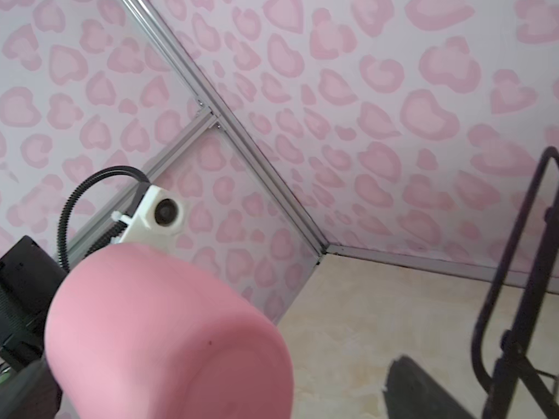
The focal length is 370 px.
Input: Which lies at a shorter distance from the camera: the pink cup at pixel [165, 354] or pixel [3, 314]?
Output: Looks like the pink cup at pixel [165, 354].
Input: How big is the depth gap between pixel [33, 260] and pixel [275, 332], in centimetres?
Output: My estimate is 14.5 cm.
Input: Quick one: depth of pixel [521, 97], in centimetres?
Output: About 41.3 cm from the camera.
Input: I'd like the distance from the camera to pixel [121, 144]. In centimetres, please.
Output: The camera is 67.8 cm from pixel [121, 144].
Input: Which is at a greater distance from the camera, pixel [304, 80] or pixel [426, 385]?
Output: The more distant is pixel [304, 80].
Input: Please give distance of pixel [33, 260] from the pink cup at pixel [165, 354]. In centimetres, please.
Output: approx 24.0 cm
